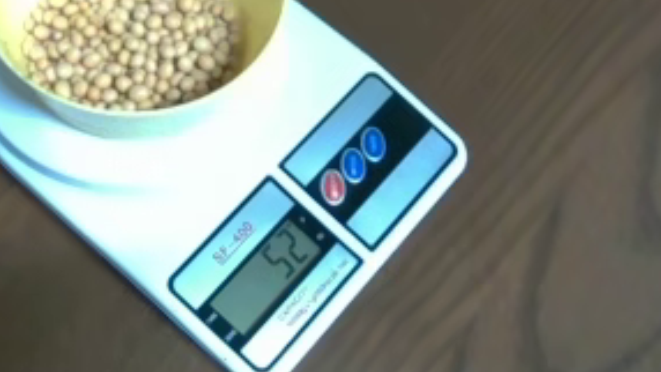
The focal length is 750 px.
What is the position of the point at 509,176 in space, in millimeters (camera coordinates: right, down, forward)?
(82, -3, 380)

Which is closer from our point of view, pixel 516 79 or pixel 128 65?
pixel 128 65

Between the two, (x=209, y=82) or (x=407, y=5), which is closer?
(x=209, y=82)

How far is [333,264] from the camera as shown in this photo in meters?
0.324

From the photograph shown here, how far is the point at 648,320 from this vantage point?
1.193 feet

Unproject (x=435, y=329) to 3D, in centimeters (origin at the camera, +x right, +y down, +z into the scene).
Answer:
(4.4, 6.3, 33.9)

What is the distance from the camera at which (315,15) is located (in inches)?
15.56

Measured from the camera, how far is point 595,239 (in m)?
0.375

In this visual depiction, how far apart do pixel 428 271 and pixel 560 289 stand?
0.198 ft

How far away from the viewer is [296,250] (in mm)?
321

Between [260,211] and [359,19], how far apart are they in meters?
0.130

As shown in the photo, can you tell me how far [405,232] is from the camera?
0.340m

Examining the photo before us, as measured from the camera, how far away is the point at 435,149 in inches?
14.06

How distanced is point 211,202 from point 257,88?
5.5 centimetres

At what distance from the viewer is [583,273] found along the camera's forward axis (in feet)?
1.201

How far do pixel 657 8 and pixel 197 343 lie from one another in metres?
0.306

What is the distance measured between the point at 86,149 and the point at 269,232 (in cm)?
8.4

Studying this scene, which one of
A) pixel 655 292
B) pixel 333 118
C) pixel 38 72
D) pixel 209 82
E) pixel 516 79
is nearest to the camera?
pixel 38 72

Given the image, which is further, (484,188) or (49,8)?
(484,188)

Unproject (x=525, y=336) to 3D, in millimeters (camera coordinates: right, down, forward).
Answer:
(83, 67, 347)

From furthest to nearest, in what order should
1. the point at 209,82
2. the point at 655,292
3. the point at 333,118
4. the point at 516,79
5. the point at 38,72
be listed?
the point at 516,79 > the point at 655,292 > the point at 333,118 > the point at 209,82 > the point at 38,72

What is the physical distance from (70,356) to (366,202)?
14.4 centimetres

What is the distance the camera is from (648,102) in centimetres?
41.5
